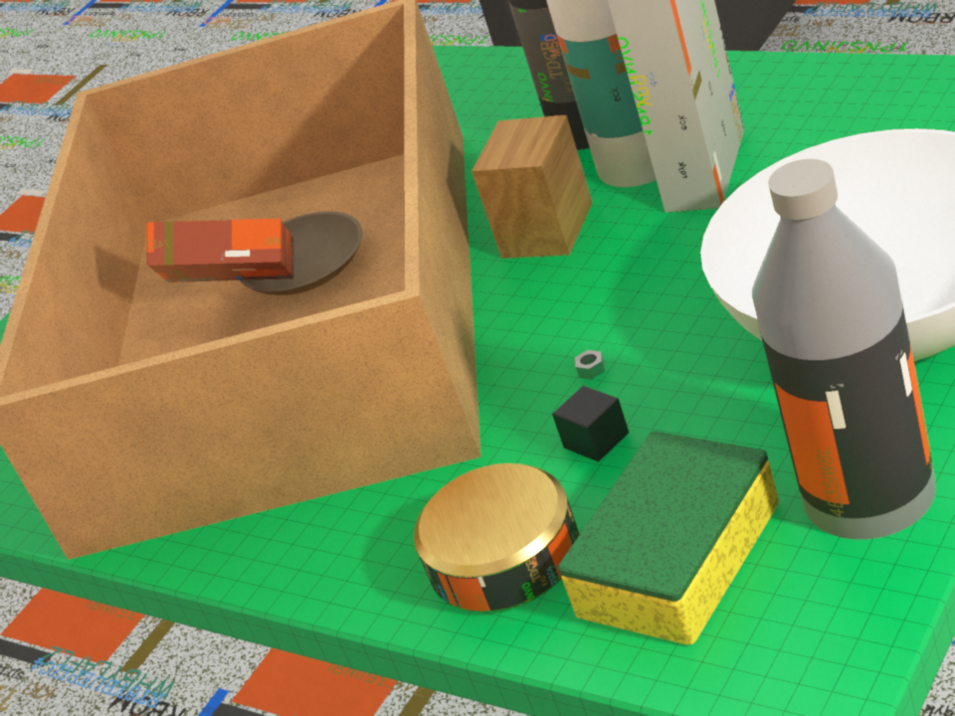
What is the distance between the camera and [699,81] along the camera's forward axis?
1.147 metres

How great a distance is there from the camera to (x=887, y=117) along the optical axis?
121.0 cm

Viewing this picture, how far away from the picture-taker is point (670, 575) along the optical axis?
0.878m

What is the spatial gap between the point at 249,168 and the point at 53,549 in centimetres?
37.6

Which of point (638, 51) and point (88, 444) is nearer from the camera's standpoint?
point (88, 444)

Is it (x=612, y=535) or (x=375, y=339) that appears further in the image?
(x=375, y=339)

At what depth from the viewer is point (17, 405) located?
3.340 ft

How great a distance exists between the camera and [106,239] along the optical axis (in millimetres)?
1282

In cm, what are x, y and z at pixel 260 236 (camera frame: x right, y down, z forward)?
(-14.2, -8.0, 117.9)

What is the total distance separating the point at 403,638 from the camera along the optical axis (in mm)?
952

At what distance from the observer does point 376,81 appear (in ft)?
4.328

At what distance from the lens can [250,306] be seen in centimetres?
124.9

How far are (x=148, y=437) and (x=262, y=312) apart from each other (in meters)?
0.221

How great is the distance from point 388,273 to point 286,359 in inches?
9.34

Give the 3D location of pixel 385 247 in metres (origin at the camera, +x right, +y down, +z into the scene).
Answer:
(-0.064, -0.078, 1.259)

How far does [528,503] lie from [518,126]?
1.101ft

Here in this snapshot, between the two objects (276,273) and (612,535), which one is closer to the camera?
(612,535)
